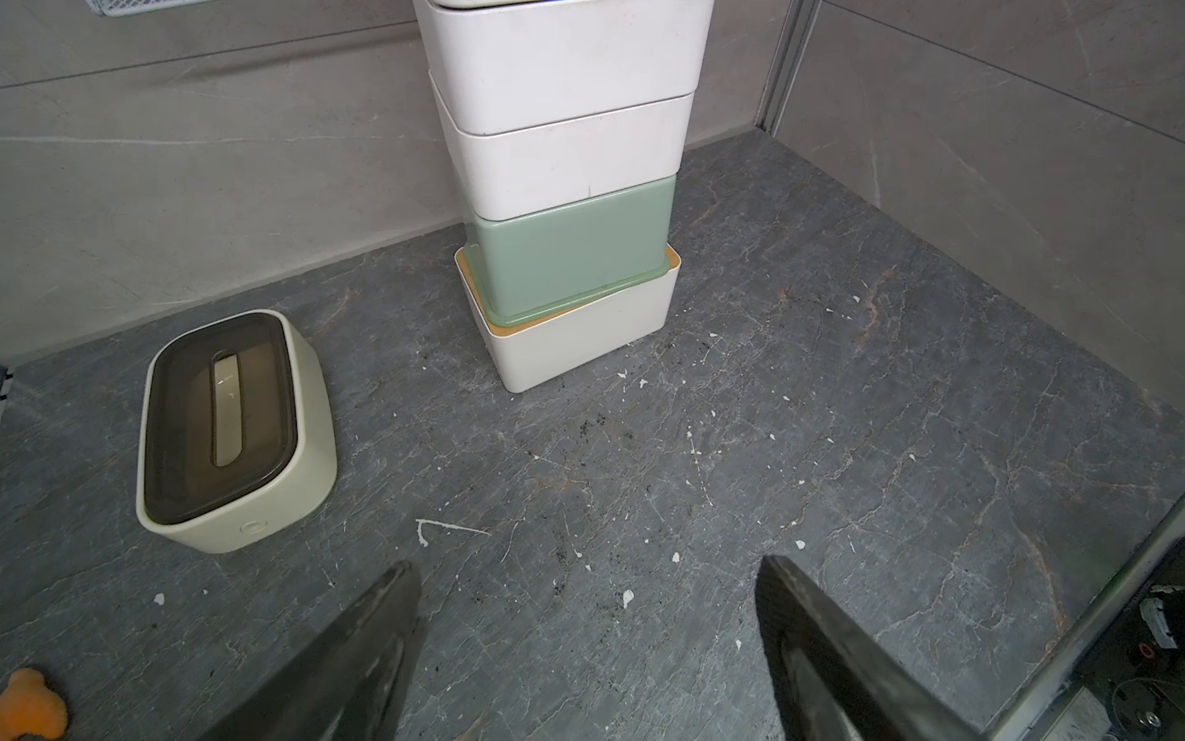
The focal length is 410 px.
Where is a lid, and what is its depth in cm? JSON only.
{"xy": [220, 425], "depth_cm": 35.2}
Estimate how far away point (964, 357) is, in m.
0.485
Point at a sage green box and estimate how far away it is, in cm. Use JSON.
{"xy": [553, 258], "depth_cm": 35.1}
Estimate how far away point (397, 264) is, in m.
0.561
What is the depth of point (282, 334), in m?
0.404
